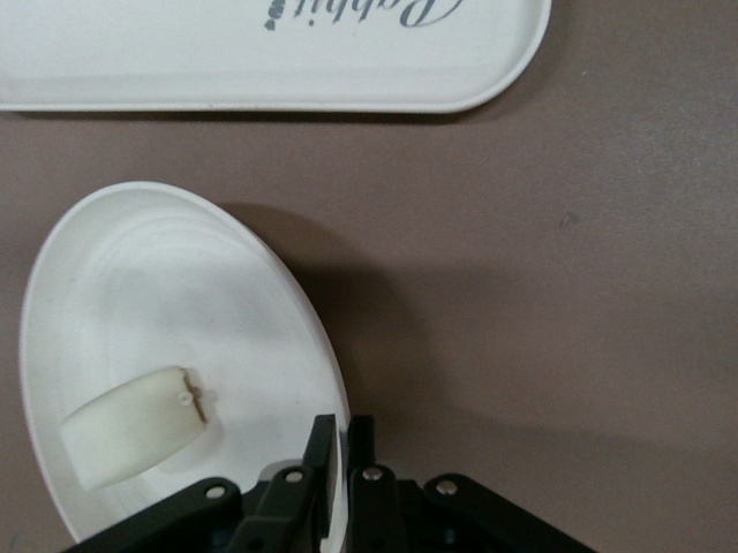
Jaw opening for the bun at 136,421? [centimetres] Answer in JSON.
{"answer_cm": 3.7}
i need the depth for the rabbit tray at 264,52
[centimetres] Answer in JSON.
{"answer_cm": 19.4}
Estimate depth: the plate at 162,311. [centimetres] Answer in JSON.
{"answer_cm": 21.0}
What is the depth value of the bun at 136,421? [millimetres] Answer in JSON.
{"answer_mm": 187}
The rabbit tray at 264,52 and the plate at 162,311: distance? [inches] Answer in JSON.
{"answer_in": 5.0}
